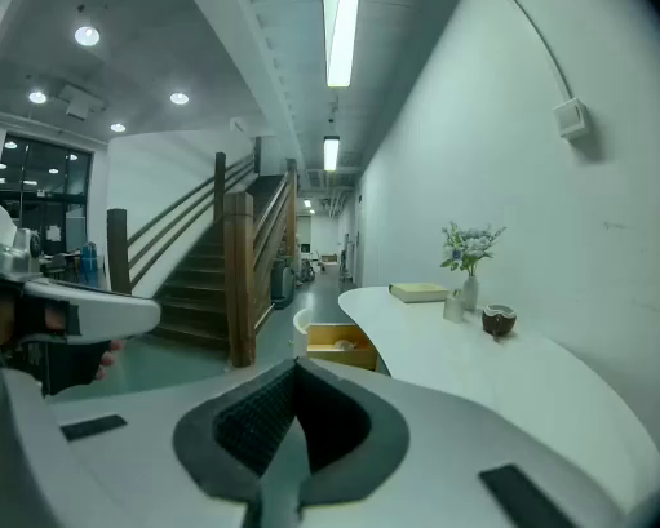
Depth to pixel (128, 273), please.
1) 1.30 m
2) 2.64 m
1) 1.30 m

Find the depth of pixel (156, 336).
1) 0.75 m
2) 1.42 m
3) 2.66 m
2) 1.42 m

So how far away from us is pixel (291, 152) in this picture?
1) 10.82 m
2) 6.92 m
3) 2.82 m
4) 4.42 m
3) 2.82 m

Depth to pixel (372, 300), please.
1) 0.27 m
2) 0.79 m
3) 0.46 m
2) 0.79 m

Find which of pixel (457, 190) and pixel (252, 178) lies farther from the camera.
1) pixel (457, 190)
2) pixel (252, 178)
2) pixel (252, 178)

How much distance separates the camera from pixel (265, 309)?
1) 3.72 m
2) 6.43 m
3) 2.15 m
3) 2.15 m

